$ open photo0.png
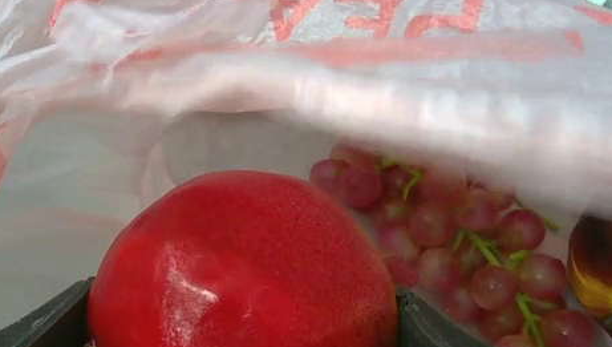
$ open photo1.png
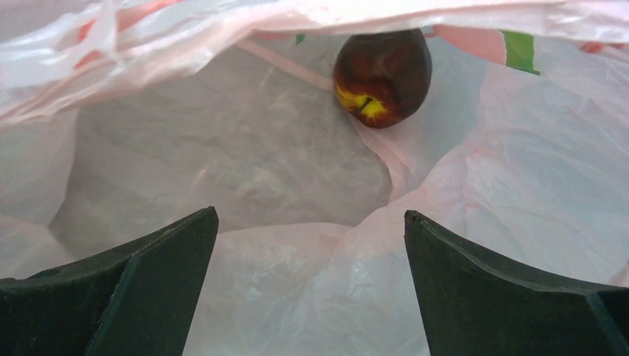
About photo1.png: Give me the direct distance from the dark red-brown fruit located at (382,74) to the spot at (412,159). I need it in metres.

0.096

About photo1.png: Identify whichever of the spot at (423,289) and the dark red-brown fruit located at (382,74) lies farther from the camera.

dark red-brown fruit located at (382,74)

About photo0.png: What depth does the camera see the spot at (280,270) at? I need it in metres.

0.111

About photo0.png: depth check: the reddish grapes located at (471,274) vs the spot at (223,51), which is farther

reddish grapes located at (471,274)

